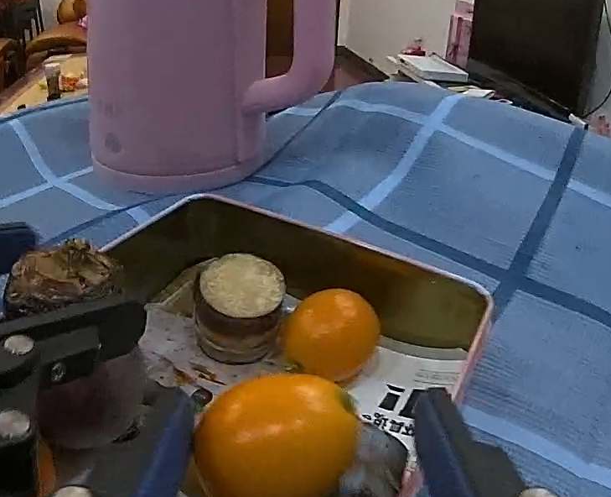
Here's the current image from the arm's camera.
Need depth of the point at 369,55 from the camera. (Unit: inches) 147.1 in
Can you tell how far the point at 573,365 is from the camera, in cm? 22.1 cm
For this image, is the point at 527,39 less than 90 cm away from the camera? No
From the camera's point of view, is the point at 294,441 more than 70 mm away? Yes
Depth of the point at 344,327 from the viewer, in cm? 19.7 cm
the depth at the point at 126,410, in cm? 16.1 cm
